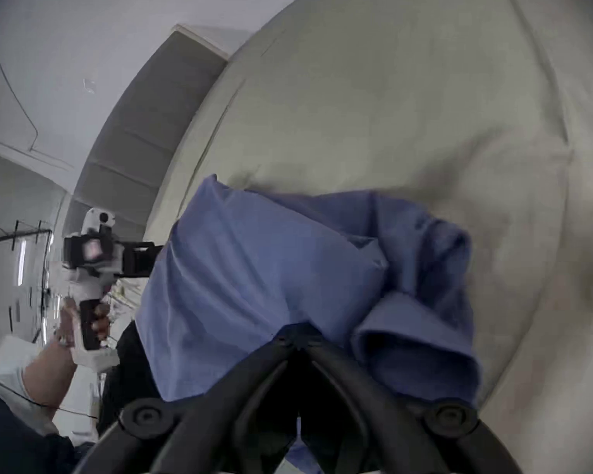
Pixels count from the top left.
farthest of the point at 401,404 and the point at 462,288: the point at 462,288
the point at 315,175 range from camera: 15 centimeters
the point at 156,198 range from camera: 77 centimeters
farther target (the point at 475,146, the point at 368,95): the point at 368,95
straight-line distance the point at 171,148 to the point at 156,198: 23 centimeters
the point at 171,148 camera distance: 79 centimeters
